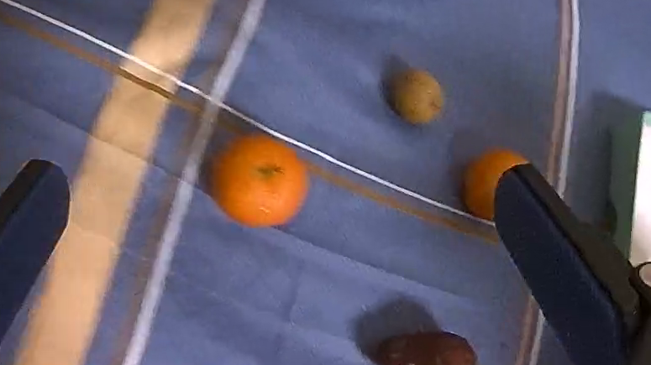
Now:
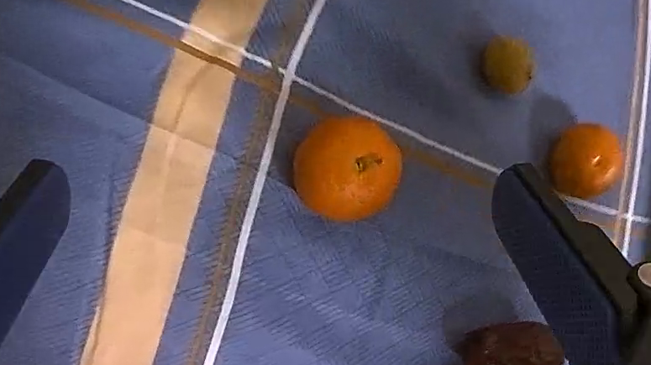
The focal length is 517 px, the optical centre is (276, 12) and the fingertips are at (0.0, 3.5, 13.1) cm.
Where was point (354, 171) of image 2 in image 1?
[257, 178]
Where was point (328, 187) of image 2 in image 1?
[237, 192]
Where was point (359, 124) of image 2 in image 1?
[275, 145]
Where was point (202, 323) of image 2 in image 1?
[132, 313]
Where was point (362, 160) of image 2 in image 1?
[264, 169]
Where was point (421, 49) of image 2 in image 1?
[336, 82]
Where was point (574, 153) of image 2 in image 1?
[483, 178]
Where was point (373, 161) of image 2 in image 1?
[274, 170]
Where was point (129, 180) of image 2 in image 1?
[72, 184]
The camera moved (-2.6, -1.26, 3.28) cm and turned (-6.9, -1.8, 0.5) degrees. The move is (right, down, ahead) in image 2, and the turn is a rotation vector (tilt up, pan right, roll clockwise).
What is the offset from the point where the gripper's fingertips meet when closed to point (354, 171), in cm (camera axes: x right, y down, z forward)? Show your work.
Same point in image 1: (257, 178)
Lens distortion: small
With the camera's turn undone = (257, 178) rotated by (6.9, 1.8, -0.5) degrees = (275, 112)
Shift in x = 275 − 354 = -79 px
Pixels from centre = 275 − 276 = -1 px
Depth = (focal length × move right − pixels from centre × move ahead) / shift = (517 × (-2.6) − (-1) × 3.28) / (-79) = (-1344.2 − (-3.28)) / (-79) = -1340.92 / (-79) = 17.0 cm
Right of the camera ≈ 2.7 cm
Down from the camera ≈ 5.5 cm
Offset = (right, down, depth) − fingertips = (2.7, 5.5, 17.0) − (0.0, 3.5, 13.1) = (2.7, 2.0, 3.9) cm
Would the fingertips close on that exact spot? no
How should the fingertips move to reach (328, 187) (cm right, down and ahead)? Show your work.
Same point in image 1: (237, 192)
Lens distortion: small
With the camera's turn undone = (237, 192) rotated by (6.9, 1.8, -0.5) degrees = (256, 125)
Shift in x = 256 − 328 = -72 px
Pixels from centre = 256 − 276 = -20 px
Depth = (focal length × move right − pixels from centre × move ahead) / shift = (517 × (-2.6) − (-20) × 3.28) / (-72) = (-1344.2 − (-65.6)) / (-72) = -1278.6 / (-72) = 17.8 cm
Right of the camera ≈ 1.8 cm
Down from the camera ≈ 6.3 cm
Offset = (right, down, depth) − fingertips = (1.8, 6.3, 17.8) − (0.0, 3.5, 13.1) = (1.8, 2.8, 4.7) cm
Would the fingertips close on that exact spot? no
